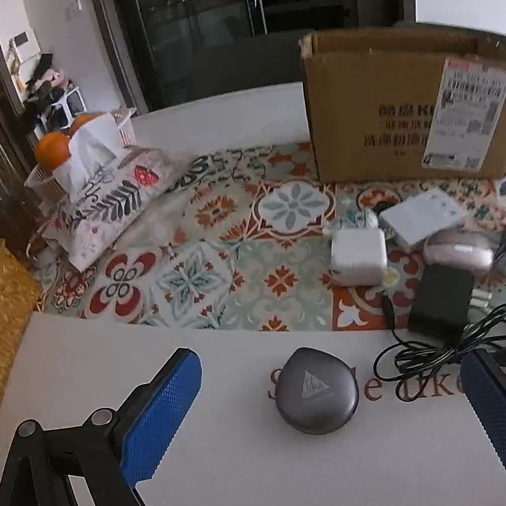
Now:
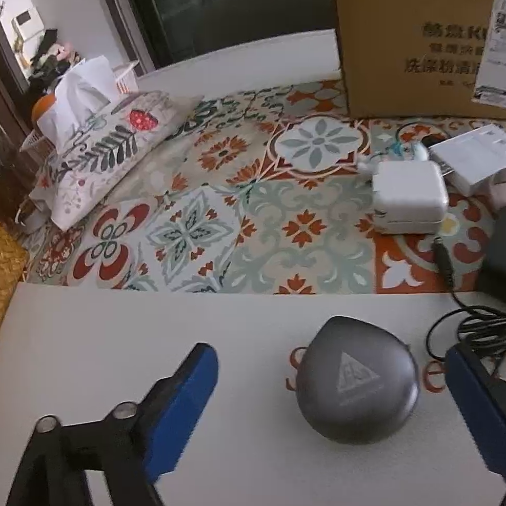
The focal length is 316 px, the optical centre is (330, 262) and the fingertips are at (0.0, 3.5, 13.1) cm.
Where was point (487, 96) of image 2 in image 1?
[435, 161]
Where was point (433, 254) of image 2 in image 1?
[378, 301]
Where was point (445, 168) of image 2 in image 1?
[390, 232]
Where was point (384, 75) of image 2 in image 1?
[346, 150]
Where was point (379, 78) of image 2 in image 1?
[342, 152]
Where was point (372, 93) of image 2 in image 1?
[337, 164]
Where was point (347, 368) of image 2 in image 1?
[309, 382]
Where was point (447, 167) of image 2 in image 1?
[392, 231]
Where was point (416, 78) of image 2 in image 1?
[373, 151]
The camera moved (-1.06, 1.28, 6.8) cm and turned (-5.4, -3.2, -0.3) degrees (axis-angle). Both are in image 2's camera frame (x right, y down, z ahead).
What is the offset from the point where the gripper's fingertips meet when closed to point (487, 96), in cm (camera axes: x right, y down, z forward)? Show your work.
In image 1: (435, 161)
Lens distortion: too large to triangulate
Estimated depth ~ 23.3 cm
Right of the camera ~ 14.3 cm
Down from the camera ~ -15.1 cm
Offset = (right, down, depth) - fingertips = (14.3, -15.1, 23.3) - (0.0, 3.5, 13.1) = (14.3, -18.6, 10.2) cm
Would closing now pinch that exact spot? no
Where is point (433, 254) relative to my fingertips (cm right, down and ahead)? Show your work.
In image 1: (378, 301)
Lens distortion: too large to triangulate
Estimated depth ~ 18.3 cm
Right of the camera ~ 6.2 cm
Down from the camera ~ -0.5 cm
Offset = (right, down, depth) - fingertips = (6.2, -0.5, 18.3) - (0.0, 3.5, 13.1) = (6.2, -4.0, 5.2) cm
Would closing now pinch that exact spot? no
